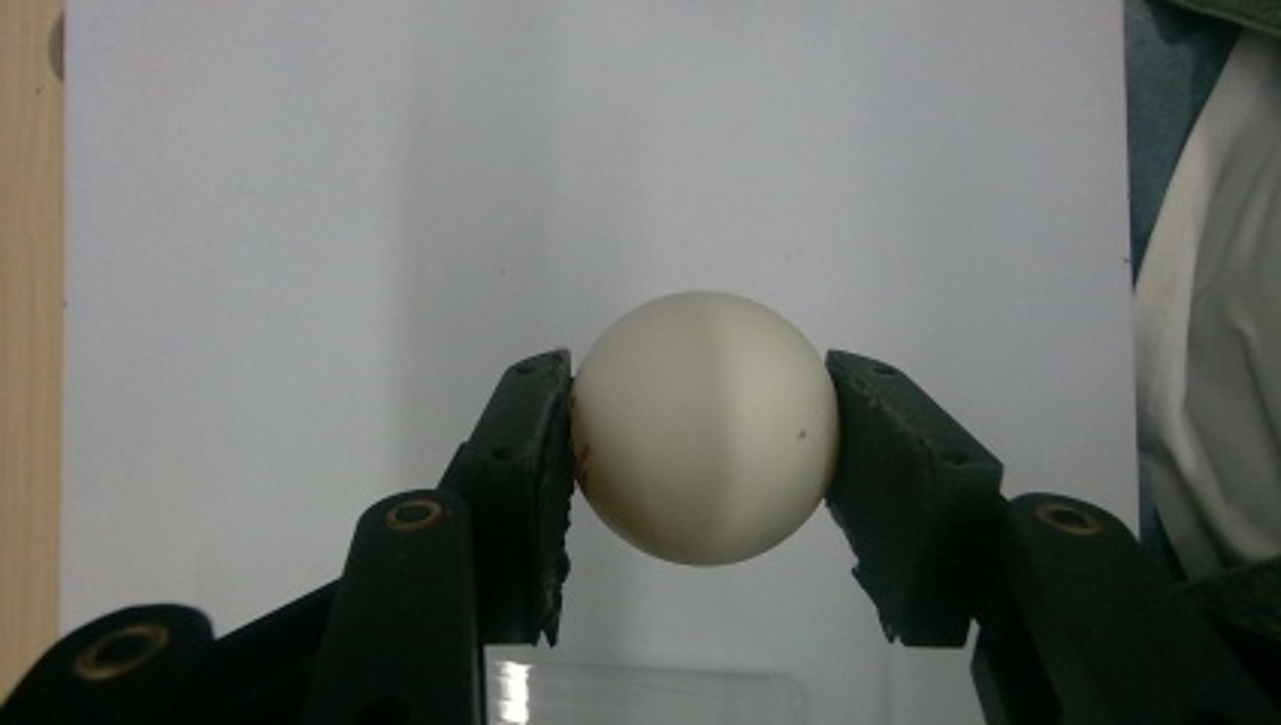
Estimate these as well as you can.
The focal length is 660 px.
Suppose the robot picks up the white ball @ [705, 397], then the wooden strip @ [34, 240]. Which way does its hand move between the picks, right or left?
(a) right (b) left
(b) left
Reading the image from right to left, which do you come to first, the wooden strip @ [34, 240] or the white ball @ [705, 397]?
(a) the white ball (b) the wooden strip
(a) the white ball
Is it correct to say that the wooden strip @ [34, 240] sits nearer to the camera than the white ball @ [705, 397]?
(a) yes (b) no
(b) no
